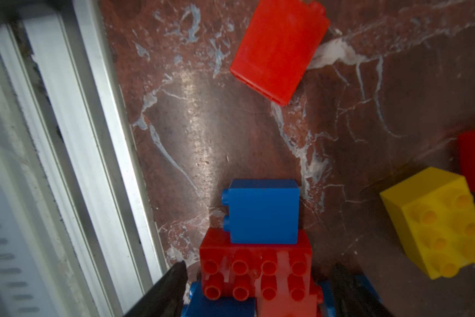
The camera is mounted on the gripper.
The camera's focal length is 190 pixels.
Scrolling through this picture from its upper end, which of the red studded brick at x=255, y=264 or the blue brick at x=262, y=211 do you come across first? -> The blue brick
Sweeping a vertical line from the image's left edge toward its right, would it reach the red studded brick at x=255, y=264 before the yellow brick at x=437, y=224? -> Yes
If the arm was aimed at the blue brick at x=262, y=211 but stopped at the yellow brick at x=437, y=224, on which side of its target did it miss, left or right? -> Right
In pixel coordinates where y counts downward from the top row, which of the red studded brick at x=255, y=264 or the blue brick at x=262, y=211 has the smaller y value? -> The blue brick
